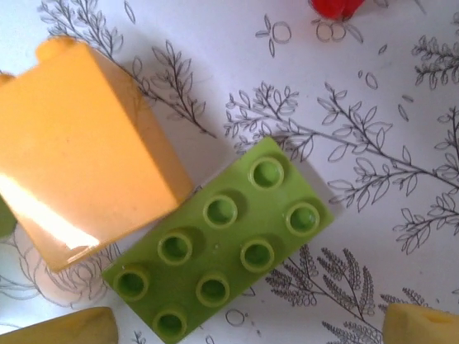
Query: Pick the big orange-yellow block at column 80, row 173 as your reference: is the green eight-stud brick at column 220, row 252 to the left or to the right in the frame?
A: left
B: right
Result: B
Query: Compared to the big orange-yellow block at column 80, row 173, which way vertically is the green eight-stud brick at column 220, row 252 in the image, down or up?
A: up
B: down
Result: B
